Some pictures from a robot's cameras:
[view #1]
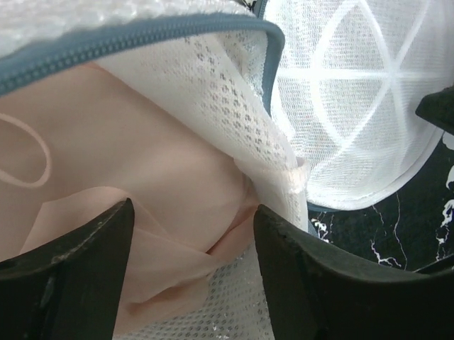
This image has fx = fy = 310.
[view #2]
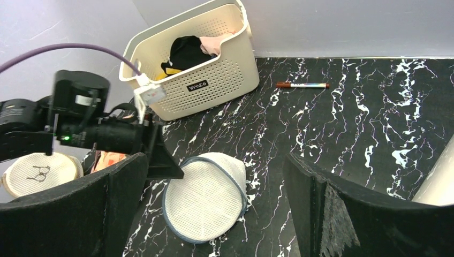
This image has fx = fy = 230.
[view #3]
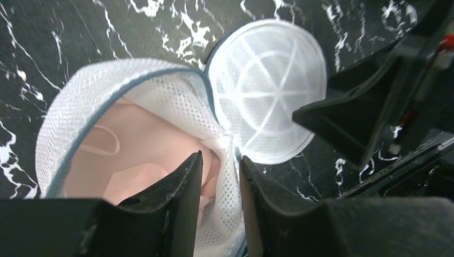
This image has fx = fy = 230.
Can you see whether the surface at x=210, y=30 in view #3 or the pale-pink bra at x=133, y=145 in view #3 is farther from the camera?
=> My answer is the surface at x=210, y=30 in view #3.
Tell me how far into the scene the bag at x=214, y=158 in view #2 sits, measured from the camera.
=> It's about 47.1 cm away.
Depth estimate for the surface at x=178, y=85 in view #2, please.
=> The depth is 61.5 cm.
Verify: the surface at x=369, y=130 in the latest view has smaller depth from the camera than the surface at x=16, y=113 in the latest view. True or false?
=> True.
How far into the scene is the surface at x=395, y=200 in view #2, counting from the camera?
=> Maybe 7.3 cm.
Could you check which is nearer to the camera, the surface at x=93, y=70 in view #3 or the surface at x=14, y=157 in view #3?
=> That would be the surface at x=93, y=70 in view #3.
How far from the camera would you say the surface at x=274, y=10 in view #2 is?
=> I'd estimate 66.0 cm.
